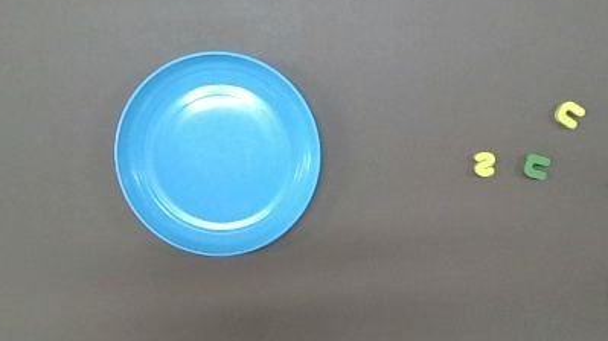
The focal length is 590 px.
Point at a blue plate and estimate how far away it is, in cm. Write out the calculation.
Position in the image: (217, 149)
Edge pixels: (115, 153), (320, 153)
Size in the image = 320 - 115 = 205 px
True size ~ 19.8 cm
Distance = focal length * true size / size in the image = 590 * 19.8 / 205 = 57.0 cm
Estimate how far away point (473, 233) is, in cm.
60.5
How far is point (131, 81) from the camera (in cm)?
58.1
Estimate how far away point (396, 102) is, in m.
0.588
